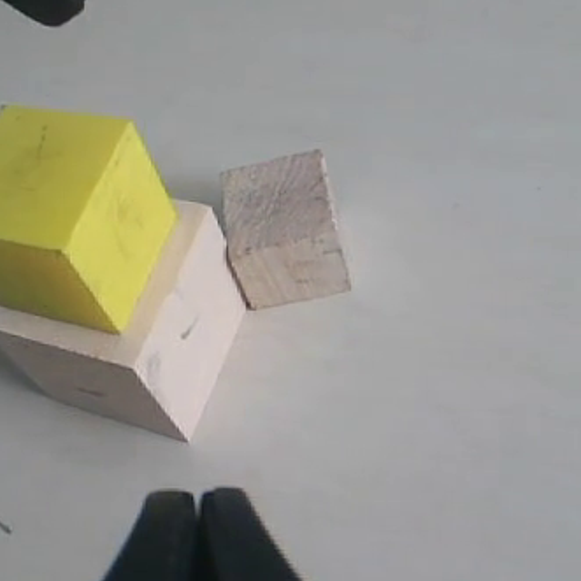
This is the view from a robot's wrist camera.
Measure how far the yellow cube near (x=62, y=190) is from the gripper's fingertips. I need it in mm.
around 212 mm
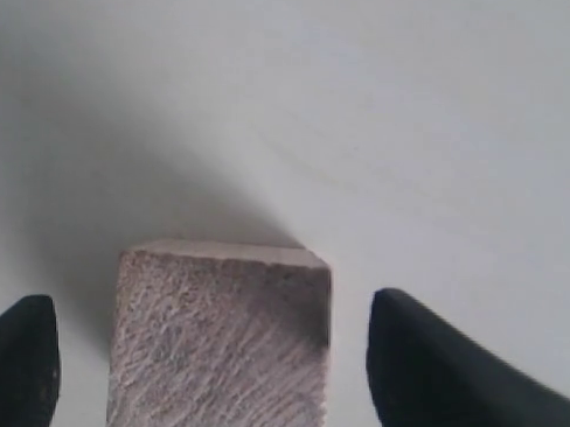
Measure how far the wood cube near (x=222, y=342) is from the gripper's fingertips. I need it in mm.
around 12 mm
